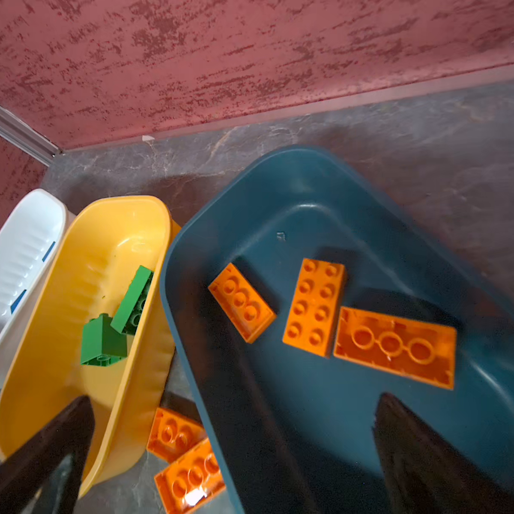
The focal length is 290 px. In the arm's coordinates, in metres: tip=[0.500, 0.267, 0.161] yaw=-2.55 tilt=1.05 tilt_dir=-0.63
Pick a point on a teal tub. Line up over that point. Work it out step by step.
Teal tub: pixel (290, 200)
Spot straight below the gripper: (327, 413)
Gap right in the picture: about -0.002 m
Gap up in the picture: about 0.159 m
Picture right, in the arm's axes = (cos(yaw), sin(yaw)) = (cos(-2.55), sin(-2.55)) = (-0.830, -0.558)
Picture up, in the arm's axes = (-sin(yaw), cos(yaw)) = (0.558, -0.830)
Move = gap right * picture right + gap up * picture up = -0.002 * (-0.830, -0.558) + 0.159 * (0.558, -0.830) = (0.090, -0.131) m
New position = tip + move = (0.500, 0.267) + (0.090, -0.131) = (0.590, 0.136) m
Distance to move = sqrt(0.090^2 + (-0.131)^2) = 0.159 m
Lined up before the move (within 0.02 m)? 0.159 >= 0.02, so no
